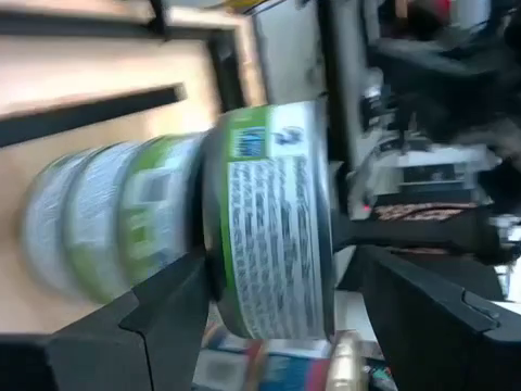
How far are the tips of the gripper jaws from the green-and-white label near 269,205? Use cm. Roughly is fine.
2
